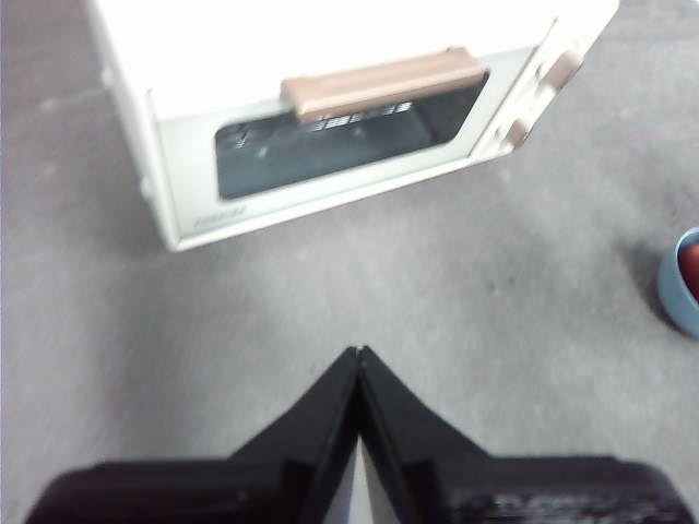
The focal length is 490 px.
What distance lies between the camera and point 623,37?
2.376ft

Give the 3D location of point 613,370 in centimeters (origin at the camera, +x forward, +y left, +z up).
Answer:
(46.7, -23.9, -10.1)

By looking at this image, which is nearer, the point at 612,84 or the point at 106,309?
the point at 106,309

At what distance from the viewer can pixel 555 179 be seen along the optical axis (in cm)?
56.7

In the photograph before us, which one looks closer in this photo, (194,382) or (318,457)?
(318,457)

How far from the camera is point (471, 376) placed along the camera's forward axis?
435mm

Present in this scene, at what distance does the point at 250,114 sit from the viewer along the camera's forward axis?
0.309 meters

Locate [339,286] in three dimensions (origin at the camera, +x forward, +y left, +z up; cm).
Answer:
(45.1, 1.7, -2.2)

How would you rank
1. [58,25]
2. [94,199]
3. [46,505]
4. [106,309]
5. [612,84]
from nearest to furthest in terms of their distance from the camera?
[46,505] < [106,309] < [94,199] < [58,25] < [612,84]

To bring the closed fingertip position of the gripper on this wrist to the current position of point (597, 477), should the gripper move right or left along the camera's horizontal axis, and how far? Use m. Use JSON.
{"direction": "right", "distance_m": 0.025}

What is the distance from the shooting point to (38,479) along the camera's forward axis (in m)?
0.337

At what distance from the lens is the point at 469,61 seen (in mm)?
328

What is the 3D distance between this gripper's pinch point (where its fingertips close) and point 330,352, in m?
0.302

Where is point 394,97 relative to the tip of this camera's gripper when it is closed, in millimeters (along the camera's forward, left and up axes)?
(190, -22, 134)

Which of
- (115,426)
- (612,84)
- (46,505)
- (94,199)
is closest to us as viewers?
(46,505)

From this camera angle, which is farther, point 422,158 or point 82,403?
point 422,158

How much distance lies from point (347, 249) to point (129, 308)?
194mm

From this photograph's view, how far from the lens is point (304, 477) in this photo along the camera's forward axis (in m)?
0.067

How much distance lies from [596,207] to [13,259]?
572mm

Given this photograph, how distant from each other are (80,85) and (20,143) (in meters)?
0.086

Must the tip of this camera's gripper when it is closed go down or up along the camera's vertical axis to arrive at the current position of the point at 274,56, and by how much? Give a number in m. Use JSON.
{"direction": "up", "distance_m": 0.146}

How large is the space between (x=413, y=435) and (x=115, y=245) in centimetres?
40.7

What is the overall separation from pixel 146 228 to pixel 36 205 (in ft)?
0.304

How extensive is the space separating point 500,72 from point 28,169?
1.355ft

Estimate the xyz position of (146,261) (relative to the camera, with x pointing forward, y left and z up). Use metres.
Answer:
(0.425, 0.180, 0.001)

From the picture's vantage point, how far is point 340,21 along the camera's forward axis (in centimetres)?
30.6

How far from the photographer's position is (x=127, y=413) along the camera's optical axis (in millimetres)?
368
